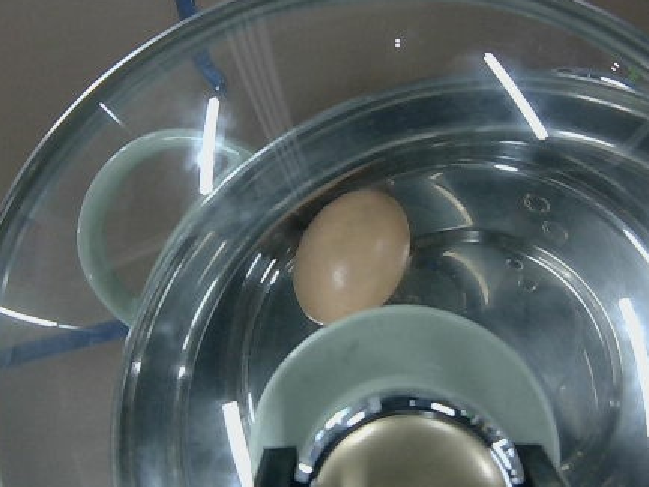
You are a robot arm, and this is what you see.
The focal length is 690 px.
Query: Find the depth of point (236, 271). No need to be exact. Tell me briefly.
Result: That's 26 cm.
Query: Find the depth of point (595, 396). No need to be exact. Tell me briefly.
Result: That's 28 cm.
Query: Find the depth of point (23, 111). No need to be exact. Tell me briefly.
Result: That's 36 cm.
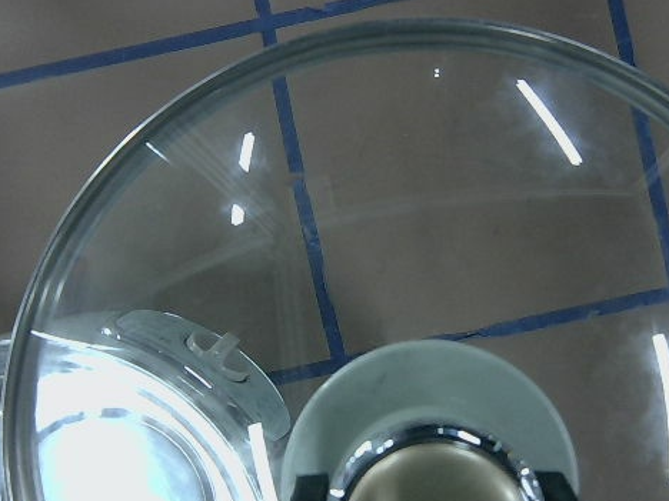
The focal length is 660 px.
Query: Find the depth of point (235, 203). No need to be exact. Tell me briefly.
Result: That's 45 cm.
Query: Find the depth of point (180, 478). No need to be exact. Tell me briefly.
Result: That's 36 cm.
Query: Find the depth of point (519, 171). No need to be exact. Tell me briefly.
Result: That's 45 cm.
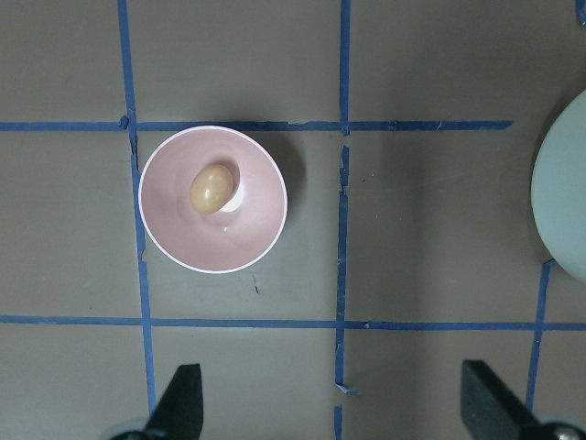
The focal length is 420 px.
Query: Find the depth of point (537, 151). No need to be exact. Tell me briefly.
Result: That's 47 cm.
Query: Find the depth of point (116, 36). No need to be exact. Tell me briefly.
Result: That's 46 cm.
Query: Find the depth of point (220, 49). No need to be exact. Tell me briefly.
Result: That's 46 cm.
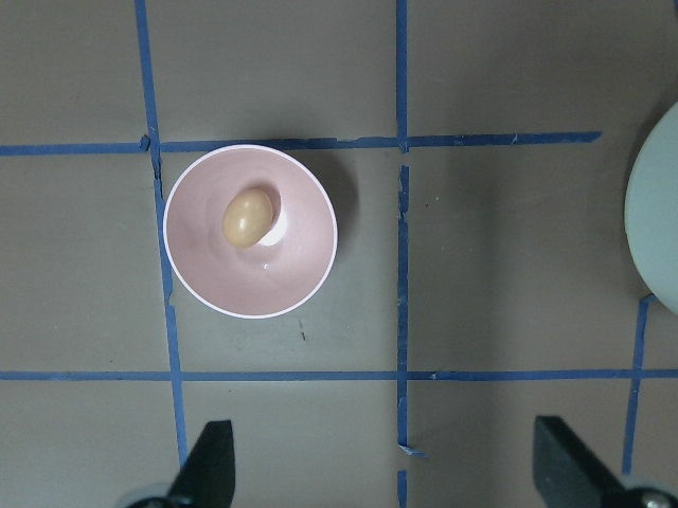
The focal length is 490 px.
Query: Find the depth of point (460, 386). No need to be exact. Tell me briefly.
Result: That's 51 cm.
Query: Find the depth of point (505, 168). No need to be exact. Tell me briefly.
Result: That's 47 cm.
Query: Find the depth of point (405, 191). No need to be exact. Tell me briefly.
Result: That's 47 cm.
